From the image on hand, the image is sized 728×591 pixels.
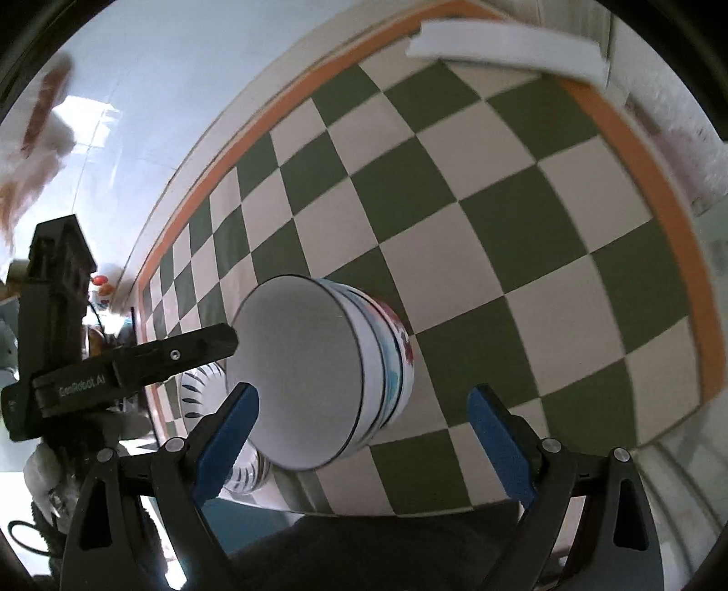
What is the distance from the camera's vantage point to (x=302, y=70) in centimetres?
27.9

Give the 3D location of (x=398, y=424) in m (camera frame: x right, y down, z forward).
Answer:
(0.028, 0.092, 0.209)

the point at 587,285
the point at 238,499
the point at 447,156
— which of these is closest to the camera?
the point at 587,285

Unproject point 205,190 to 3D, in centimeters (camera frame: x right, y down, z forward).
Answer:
(-25.5, -19.1, 37.4)

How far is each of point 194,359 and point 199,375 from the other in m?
0.242

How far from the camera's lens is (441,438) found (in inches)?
7.51

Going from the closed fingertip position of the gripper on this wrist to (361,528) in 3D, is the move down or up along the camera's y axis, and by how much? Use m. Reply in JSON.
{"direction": "down", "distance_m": 0.179}

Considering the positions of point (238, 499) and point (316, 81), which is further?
point (238, 499)

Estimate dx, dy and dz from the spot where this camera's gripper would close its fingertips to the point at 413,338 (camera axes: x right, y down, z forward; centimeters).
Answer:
(3.6, -1.5, 7.6)

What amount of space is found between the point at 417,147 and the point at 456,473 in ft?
0.871

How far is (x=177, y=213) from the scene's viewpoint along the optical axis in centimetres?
42.9

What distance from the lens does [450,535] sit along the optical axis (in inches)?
6.79

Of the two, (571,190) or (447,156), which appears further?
(447,156)

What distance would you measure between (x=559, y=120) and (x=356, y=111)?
192 mm

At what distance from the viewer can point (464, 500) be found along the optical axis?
0.177 m

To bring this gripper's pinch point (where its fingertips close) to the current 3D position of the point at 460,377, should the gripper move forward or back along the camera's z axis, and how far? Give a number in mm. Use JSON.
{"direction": "forward", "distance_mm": 58}

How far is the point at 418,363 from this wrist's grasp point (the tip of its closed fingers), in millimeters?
84

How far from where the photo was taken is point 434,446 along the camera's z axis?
0.193 m

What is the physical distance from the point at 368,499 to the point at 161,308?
0.498 meters

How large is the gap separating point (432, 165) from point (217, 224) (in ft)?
0.978

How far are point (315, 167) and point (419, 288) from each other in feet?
0.539

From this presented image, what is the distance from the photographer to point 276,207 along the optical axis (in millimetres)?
281

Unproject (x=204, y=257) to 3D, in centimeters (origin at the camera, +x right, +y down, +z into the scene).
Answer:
(-23.2, -7.5, 35.8)

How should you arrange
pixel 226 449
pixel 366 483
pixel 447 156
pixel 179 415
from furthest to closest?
pixel 179 415
pixel 366 483
pixel 447 156
pixel 226 449

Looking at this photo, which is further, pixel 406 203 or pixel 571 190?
pixel 406 203

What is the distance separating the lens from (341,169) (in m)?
0.240

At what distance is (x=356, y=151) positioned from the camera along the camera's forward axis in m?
0.232
